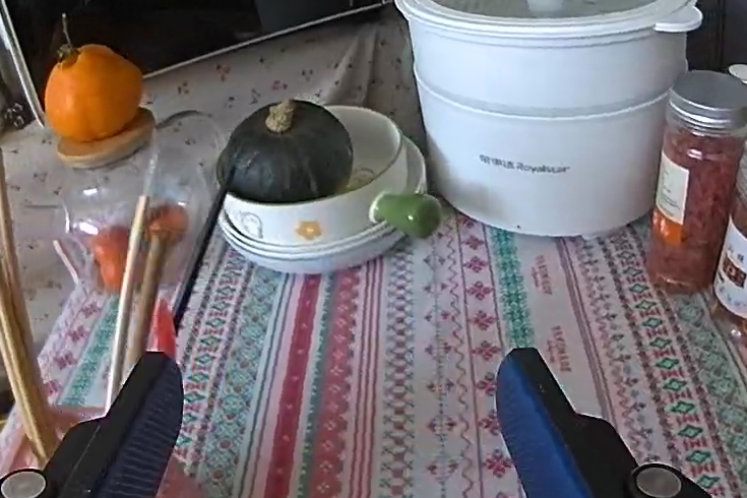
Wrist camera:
(1) To push the white cooker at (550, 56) away from the dark squash, should I put my hand on the left or right side of the white cooker, as seen from the camera?
Solution: Left
(2) In a vertically flipped version of this photo, is the white cooker on the left or right?
Solution: Right
(3) Which should you avoid if you want the larger object, the dark squash or the white cooker?
Solution: The dark squash
(4) If you read the image row by row starting at the bottom edge, which of the dark squash or the white cooker comes up first?
Solution: The dark squash
